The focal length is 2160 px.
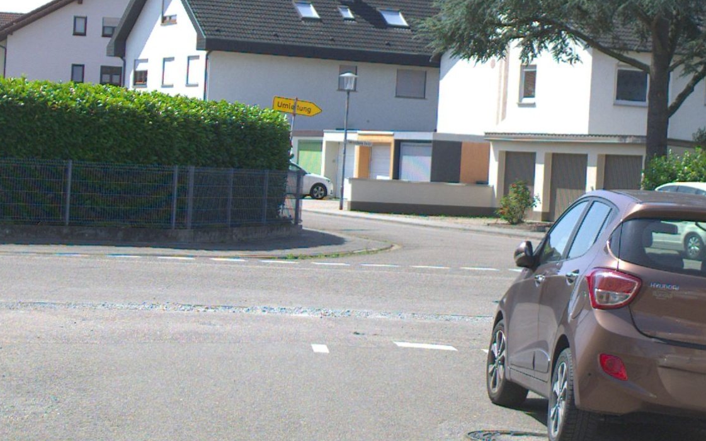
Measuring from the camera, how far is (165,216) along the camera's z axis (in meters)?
36.1

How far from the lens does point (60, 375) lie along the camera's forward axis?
15378mm

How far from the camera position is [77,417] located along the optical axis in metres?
12.8

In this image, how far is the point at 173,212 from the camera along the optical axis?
36203 mm

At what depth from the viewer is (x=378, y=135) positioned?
7858 centimetres

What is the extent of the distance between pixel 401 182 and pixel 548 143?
15.5ft

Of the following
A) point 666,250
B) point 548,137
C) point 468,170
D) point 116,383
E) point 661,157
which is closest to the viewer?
point 666,250

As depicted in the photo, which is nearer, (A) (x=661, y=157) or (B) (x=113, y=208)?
(B) (x=113, y=208)

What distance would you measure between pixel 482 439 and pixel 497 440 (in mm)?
86

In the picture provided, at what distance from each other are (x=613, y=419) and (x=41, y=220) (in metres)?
23.7

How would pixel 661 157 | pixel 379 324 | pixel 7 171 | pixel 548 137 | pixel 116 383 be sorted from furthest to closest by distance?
pixel 548 137, pixel 661 157, pixel 7 171, pixel 379 324, pixel 116 383

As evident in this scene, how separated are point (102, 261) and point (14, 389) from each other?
13.6 m

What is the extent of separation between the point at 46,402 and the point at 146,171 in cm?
2197

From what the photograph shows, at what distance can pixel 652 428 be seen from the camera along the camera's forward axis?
40.1 ft

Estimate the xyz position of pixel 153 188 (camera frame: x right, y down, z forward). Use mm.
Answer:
(-3306, -535, 35626)

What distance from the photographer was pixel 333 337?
61.7 feet

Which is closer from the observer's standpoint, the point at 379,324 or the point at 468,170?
the point at 379,324

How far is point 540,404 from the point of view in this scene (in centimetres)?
1421

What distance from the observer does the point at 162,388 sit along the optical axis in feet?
47.5

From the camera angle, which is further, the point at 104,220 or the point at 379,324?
the point at 104,220

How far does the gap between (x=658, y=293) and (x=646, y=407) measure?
61 cm

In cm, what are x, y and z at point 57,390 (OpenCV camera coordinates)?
(-200, 114, 1459)

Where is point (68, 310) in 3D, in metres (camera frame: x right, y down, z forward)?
(-2.61, 0.82, 19.75)
